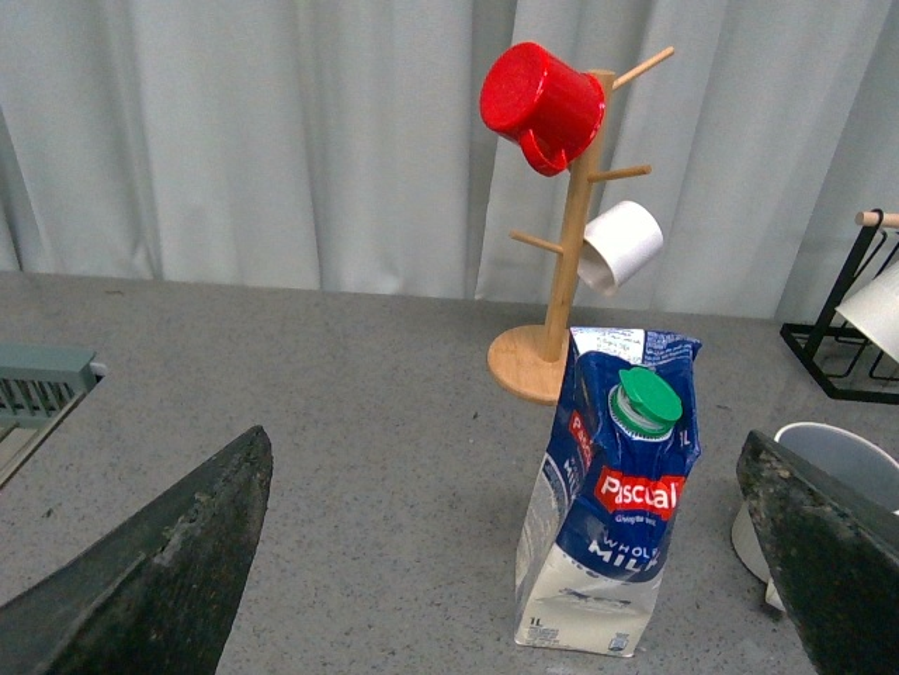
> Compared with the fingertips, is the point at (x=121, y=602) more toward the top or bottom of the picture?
bottom
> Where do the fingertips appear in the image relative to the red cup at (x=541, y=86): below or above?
below
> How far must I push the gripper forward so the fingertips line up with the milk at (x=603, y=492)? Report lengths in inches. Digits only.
4.2
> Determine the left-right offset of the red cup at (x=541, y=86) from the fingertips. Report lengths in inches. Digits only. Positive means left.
-2.1
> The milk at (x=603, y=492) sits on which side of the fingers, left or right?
right
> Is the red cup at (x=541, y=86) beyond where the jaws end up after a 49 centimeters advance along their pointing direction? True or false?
false
